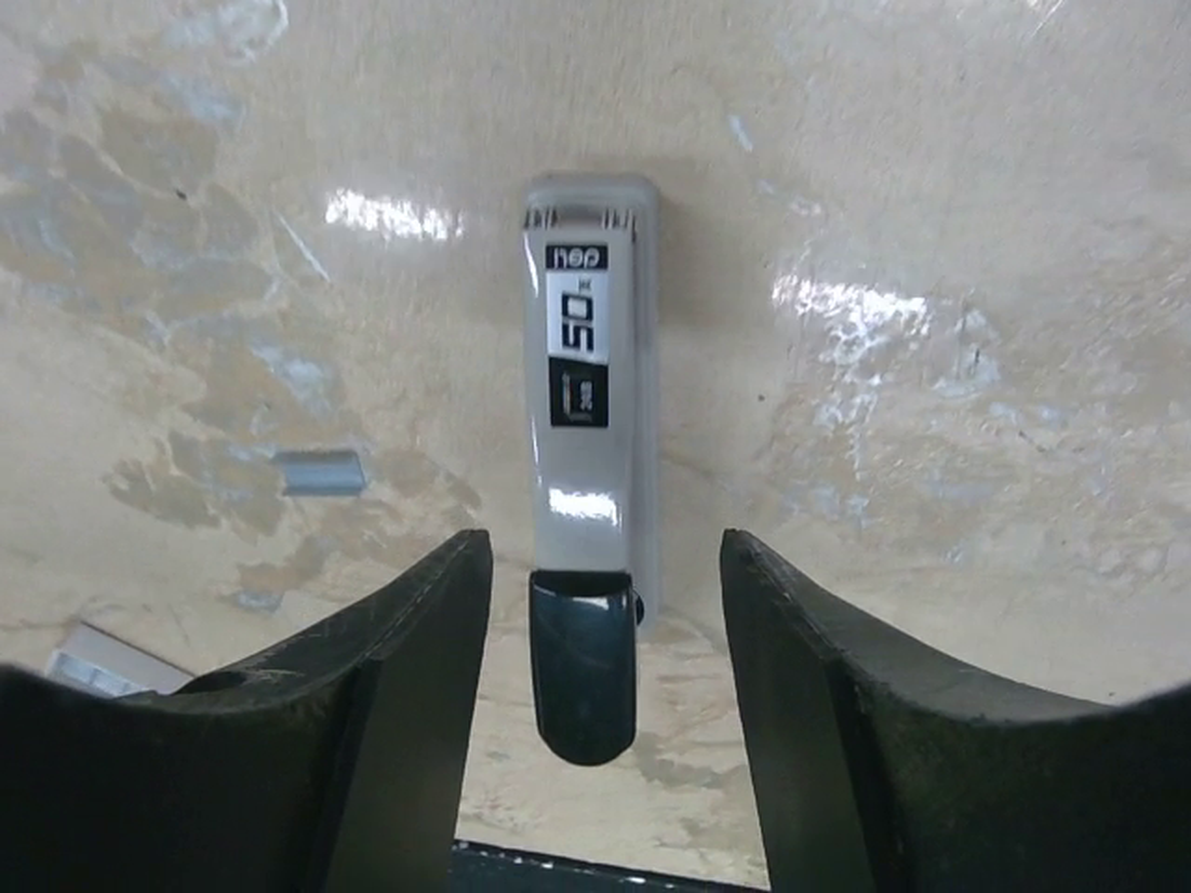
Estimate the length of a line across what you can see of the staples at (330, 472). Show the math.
Physical span ≈ 2.7 cm
Endpoints: (283, 472), (363, 472)
Span in the image = 363 - 283 = 80 px
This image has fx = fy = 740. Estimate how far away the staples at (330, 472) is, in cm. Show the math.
Distance from the camera = focal length · physical span / span in the image = 740 · 2.7 / 80 = 25.0 cm
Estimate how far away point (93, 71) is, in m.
0.171
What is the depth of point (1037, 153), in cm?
16.4
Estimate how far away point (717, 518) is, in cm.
22.7
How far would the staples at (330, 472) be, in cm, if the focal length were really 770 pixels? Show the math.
Distance from the camera = focal length · physical span / span in the image = 770 · 2.7 / 80 = 26.0 cm
